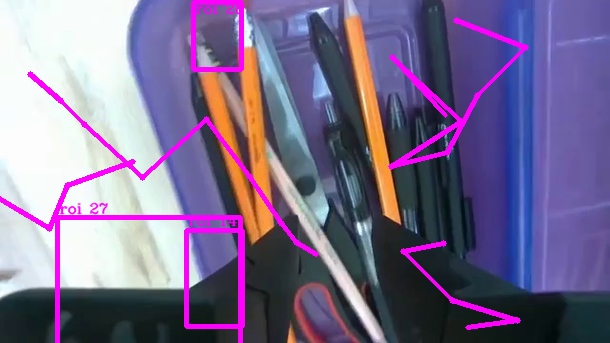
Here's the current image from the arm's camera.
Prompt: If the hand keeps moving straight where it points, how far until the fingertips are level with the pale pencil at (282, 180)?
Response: 4.0 cm

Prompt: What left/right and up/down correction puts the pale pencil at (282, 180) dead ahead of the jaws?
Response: 2.2 cm to the left and 0.1 cm up

